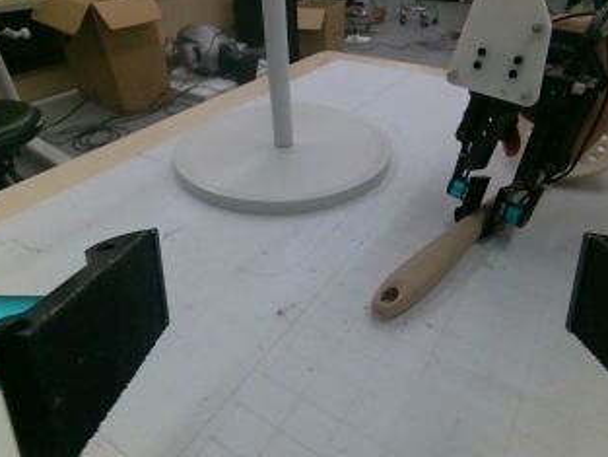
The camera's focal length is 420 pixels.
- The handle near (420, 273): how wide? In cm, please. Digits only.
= 2.1
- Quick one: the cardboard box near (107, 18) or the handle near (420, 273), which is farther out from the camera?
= cardboard box
